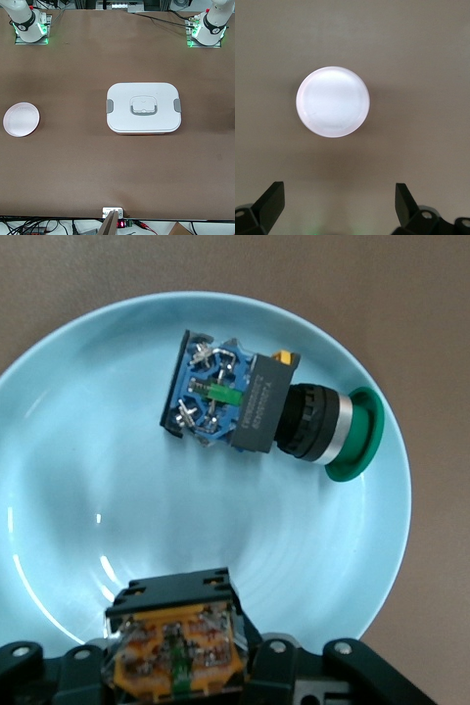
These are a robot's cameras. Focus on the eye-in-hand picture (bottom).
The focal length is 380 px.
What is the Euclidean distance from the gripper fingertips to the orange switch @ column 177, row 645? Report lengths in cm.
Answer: About 7.1 cm from the orange switch @ column 177, row 645.
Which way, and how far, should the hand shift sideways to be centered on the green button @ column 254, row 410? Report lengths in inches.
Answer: Close to 0.8 in to the right.
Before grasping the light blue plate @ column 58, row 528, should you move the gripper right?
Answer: Nope.
